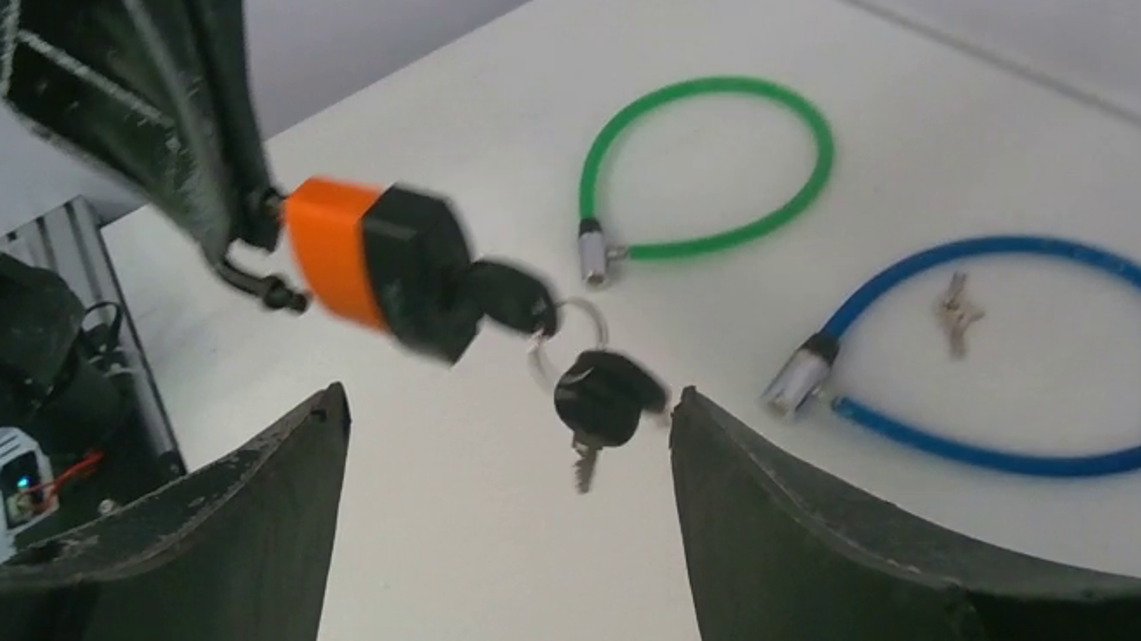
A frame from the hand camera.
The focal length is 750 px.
The real-world length of the key at (x=504, y=287) comes to approximately 2 cm.
